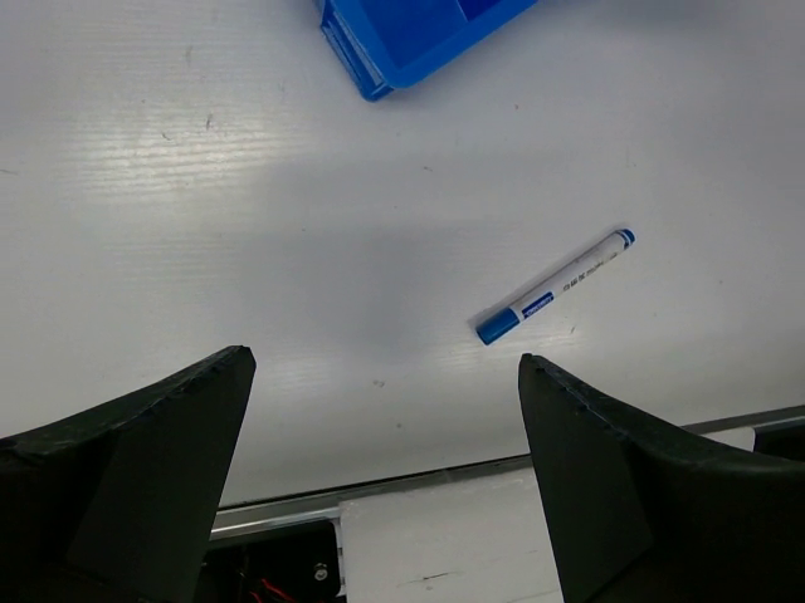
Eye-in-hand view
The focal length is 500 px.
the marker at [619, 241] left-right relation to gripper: right
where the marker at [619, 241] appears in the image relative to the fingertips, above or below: above
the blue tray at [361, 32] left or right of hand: left
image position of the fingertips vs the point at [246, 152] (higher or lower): lower
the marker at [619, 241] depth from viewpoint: 380mm
